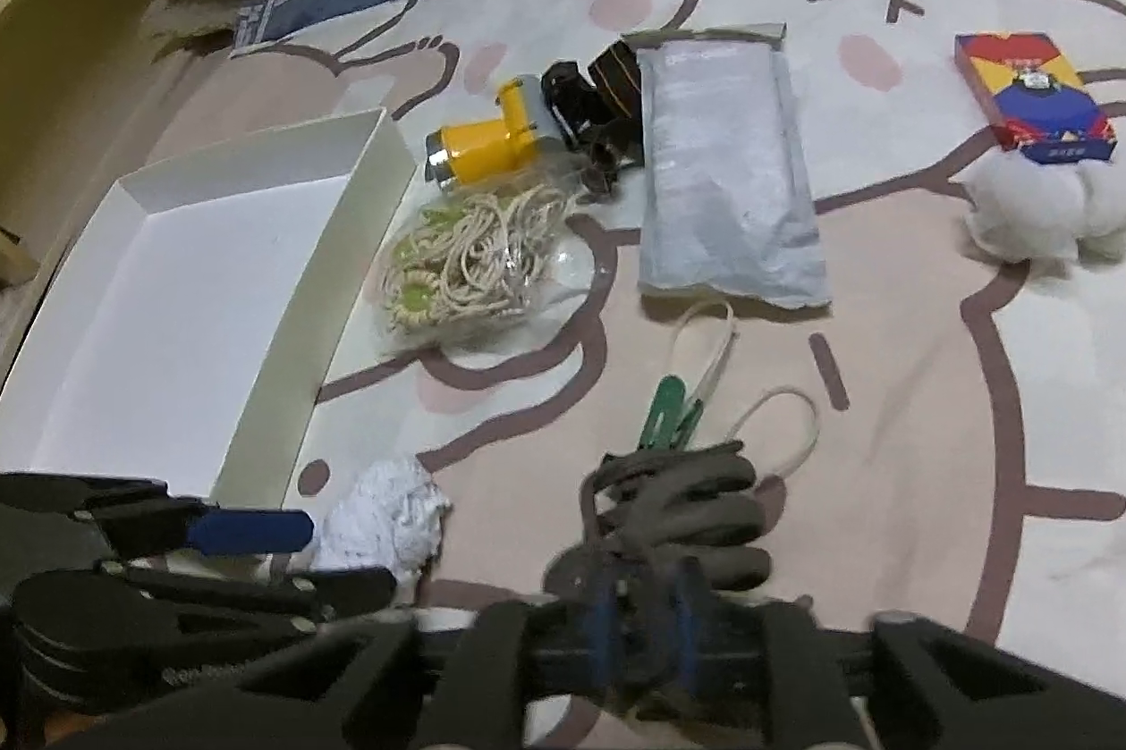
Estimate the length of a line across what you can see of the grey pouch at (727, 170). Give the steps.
Real span ≈ 6.7 cm
Opposite edges: (647, 176), (803, 165)
Span in pixels = sqrt((803 - 647)^2 + (176 - 165)^2) = 156 px
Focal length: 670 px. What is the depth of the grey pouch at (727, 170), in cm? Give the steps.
Distance = focal length * real span / span in pixels = 670 * 6.7 / 156 = 28.8 cm
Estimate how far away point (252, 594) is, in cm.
16.3
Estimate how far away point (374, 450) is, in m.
0.292
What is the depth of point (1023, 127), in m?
0.258
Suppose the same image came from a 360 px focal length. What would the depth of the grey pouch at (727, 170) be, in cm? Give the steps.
Distance = focal length * real span / span in pixels = 360 * 6.7 / 156 = 15.5 cm
